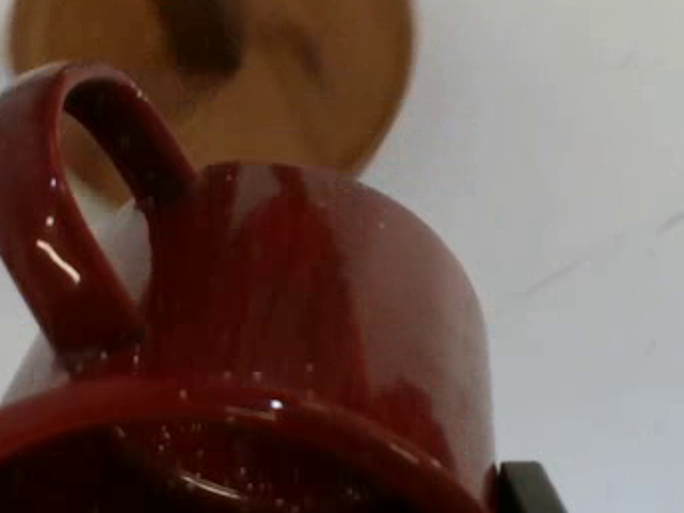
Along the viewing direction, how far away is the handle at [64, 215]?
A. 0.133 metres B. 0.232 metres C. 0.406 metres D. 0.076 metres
A
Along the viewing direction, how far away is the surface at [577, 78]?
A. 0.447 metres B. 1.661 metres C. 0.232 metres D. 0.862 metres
A
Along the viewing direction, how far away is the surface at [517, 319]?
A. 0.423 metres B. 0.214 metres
A
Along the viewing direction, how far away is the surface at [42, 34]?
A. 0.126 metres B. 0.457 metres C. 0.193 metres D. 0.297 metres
B
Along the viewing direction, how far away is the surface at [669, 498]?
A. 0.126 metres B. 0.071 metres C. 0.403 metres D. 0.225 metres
C
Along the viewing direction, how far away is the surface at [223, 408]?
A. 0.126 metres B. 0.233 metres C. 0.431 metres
A
